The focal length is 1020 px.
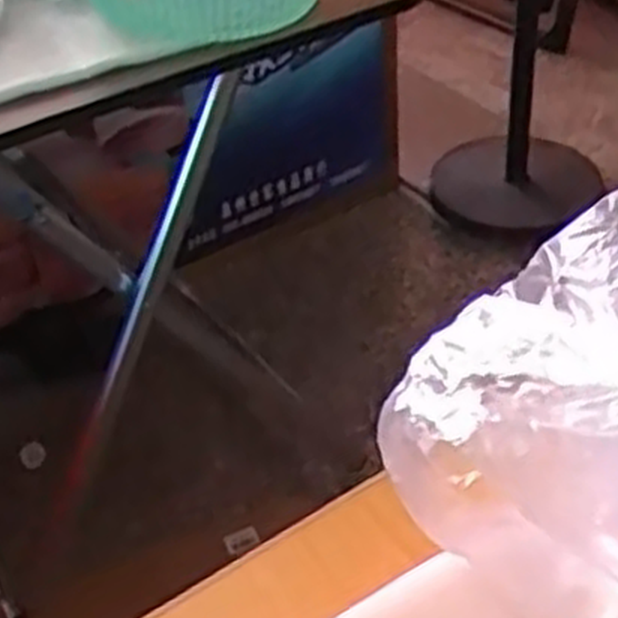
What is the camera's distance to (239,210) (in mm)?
1633

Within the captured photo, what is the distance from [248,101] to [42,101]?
74.4 cm

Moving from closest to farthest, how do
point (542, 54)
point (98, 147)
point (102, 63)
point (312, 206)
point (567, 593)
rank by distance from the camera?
1. point (567, 593)
2. point (102, 63)
3. point (98, 147)
4. point (312, 206)
5. point (542, 54)

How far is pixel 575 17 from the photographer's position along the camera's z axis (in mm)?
2066

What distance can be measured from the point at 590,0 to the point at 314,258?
0.886m

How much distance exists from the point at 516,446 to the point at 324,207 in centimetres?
148.5

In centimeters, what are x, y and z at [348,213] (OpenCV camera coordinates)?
(6.9, -16.6, 177.1)

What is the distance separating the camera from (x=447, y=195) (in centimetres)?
183.0

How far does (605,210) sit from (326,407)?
1.071 meters

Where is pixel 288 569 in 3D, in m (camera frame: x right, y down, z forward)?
(-0.008, 0.106, 0.419)

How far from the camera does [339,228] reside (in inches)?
68.72

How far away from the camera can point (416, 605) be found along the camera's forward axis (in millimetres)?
365

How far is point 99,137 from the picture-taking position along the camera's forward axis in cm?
137.5

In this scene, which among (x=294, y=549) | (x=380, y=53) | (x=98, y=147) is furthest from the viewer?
(x=380, y=53)

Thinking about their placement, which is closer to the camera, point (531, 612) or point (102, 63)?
point (531, 612)

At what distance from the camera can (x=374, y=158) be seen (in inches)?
67.22

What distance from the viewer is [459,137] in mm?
1799

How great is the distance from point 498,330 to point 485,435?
0.215ft

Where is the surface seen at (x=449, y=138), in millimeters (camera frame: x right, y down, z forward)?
(251, -304, 1809)

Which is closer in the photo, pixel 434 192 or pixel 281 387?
pixel 281 387

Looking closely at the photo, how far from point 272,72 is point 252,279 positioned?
0.343 metres

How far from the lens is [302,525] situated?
0.422 meters
